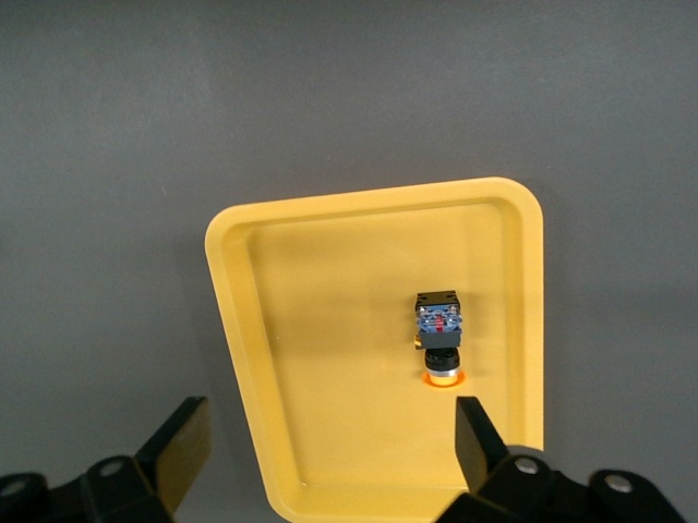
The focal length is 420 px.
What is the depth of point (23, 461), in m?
0.514
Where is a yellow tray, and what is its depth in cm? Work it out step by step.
Location: (319, 277)
Edge pixels: (235, 374), (542, 339)
Apparent size = √((542 - 235)² + (374 - 339)²) = 309 px
Real size ≈ 26.6 cm
Distance = focal length × real size / apparent size = 420 × 26.6 / 309 = 36.2 cm
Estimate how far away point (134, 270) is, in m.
0.406
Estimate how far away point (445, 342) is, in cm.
34.1
